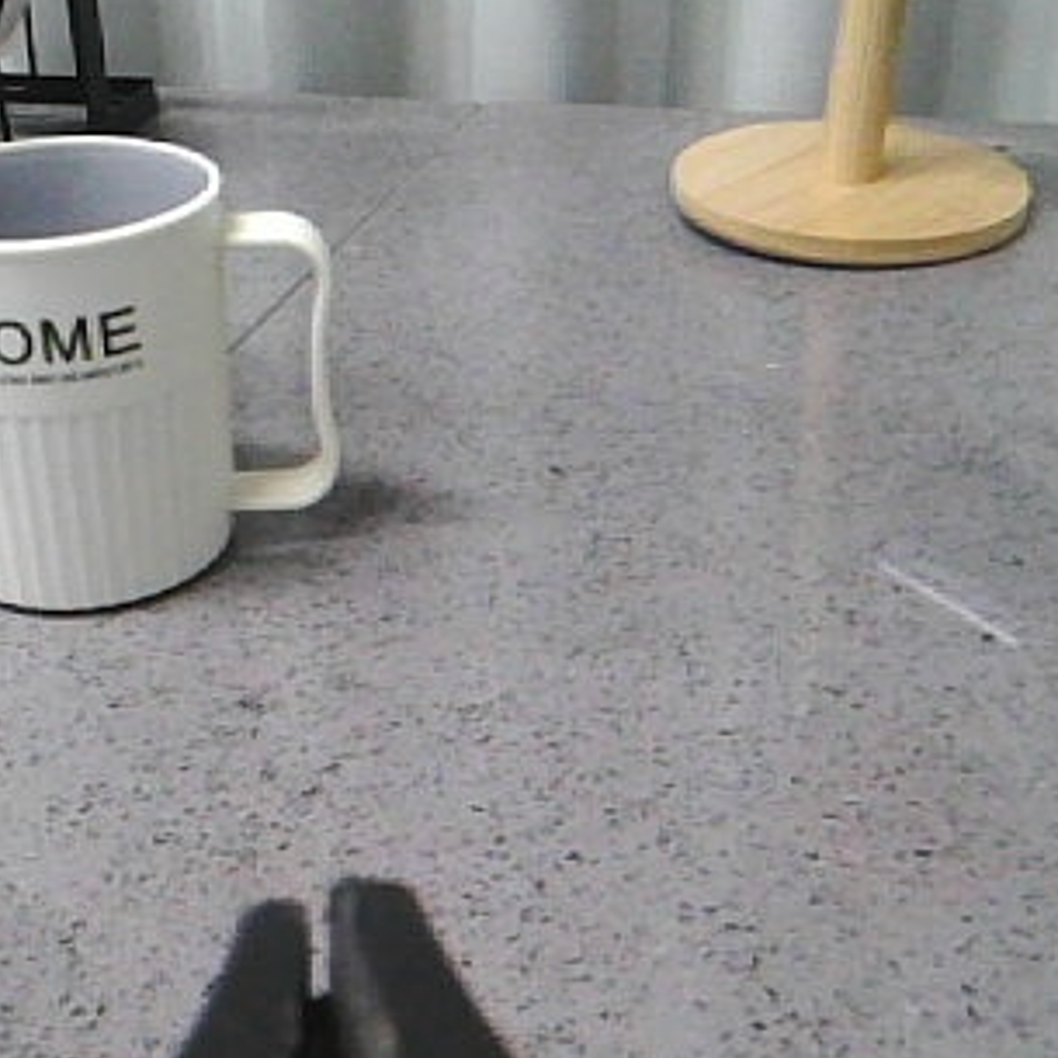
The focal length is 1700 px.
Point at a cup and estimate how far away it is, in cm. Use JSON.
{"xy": [50, 261], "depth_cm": 36.8}
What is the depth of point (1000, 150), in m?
0.690
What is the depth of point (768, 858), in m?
0.330
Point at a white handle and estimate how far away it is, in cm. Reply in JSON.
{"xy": [272, 487], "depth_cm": 44.1}
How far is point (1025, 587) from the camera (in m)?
0.410
